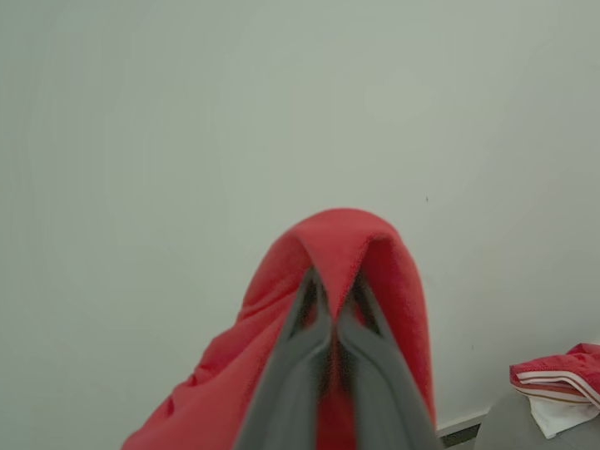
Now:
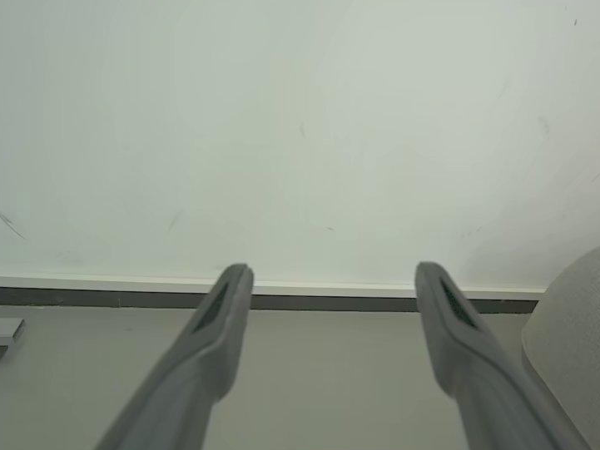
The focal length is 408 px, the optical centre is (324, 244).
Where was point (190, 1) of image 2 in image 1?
[71, 273]
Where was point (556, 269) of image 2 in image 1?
[483, 392]
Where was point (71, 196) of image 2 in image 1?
out of view
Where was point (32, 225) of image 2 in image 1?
out of view
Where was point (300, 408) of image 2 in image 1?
out of view
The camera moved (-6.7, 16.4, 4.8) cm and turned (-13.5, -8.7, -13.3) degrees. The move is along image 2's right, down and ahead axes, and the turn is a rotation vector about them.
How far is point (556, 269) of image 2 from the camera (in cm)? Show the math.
Match in image 1: (483, 392)
Lens distortion: small
Without the rotation = (483, 392) rotated by (13.5, 8.7, 13.3) degrees = (517, 336)
Disparity in y = 336 − 269 = 67 px
Pixels from centre = 336 − 244 = 92 px
Depth = (focal length × move down − pixels from centre × move ahead) ÷ disparity = (408 × 16.4 − 92 × 4.8) ÷ 67 = (6691.2 − 441.6) ÷ 67 = 6249.6 ÷ 67 = 93.3 cm
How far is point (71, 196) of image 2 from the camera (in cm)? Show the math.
Match in image 1: out of view, so can't triangulate
Estimated depth ≈ 65.7 cm
